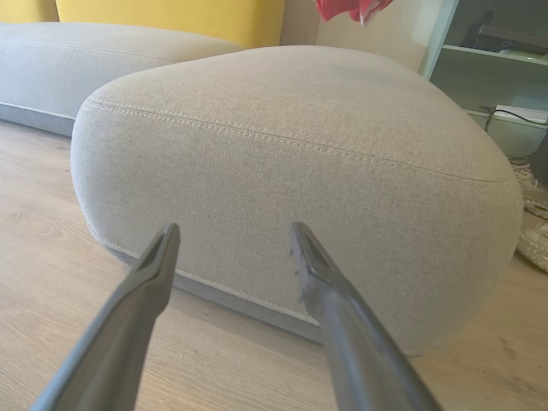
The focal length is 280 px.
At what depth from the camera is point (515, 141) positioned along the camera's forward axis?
142.5 centimetres

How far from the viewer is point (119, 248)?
1.383ft

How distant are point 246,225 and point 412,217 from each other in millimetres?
173

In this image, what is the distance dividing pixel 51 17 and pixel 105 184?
1637mm

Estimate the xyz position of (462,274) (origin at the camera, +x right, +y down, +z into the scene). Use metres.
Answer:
(0.187, 0.069, 0.298)

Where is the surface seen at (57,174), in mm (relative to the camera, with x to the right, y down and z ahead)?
(-654, -92, 771)

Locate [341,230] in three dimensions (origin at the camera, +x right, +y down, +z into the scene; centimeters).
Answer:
(7.0, 2.6, 30.3)

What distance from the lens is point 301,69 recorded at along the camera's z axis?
0.448 meters

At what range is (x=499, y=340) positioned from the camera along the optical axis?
0.549 meters

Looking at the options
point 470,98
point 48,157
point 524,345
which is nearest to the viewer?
point 524,345

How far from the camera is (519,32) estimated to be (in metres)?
1.242

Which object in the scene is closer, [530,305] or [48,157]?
[530,305]

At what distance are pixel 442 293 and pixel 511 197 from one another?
114 mm

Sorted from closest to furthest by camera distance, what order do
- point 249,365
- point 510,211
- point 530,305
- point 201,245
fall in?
point 510,211, point 201,245, point 249,365, point 530,305

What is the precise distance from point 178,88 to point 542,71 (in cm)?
170.5

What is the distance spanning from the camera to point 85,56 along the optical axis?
74.4 cm

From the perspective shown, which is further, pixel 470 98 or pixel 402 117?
pixel 470 98

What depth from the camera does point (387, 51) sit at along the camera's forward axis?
141.3 centimetres

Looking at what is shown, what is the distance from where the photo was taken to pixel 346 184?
28.8cm

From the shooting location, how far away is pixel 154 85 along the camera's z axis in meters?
0.345

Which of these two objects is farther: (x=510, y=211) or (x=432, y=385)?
(x=432, y=385)

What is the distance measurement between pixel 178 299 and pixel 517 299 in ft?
2.345

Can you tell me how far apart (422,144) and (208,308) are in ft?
1.375
